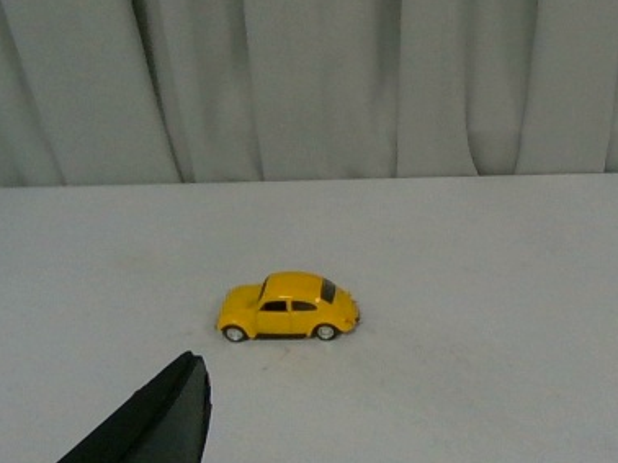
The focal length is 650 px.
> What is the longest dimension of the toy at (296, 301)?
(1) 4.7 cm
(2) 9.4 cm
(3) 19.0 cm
2
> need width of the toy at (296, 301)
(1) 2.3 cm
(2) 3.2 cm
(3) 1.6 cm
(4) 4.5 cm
4
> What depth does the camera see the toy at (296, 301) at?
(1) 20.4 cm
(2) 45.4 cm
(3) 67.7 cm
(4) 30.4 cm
2
